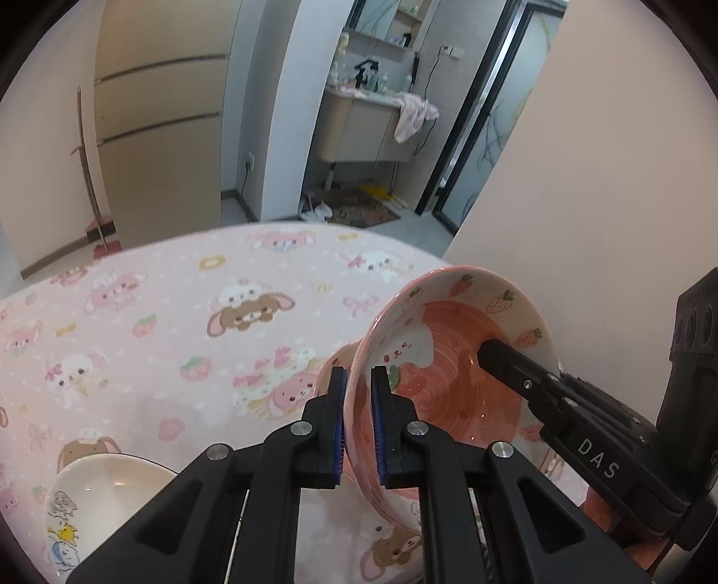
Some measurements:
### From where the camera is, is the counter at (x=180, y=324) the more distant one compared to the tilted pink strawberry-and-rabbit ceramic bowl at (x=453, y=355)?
Yes.

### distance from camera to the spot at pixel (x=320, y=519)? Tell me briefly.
Estimated at 6.4 inches.

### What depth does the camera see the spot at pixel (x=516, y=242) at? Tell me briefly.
18.3 inches or so.

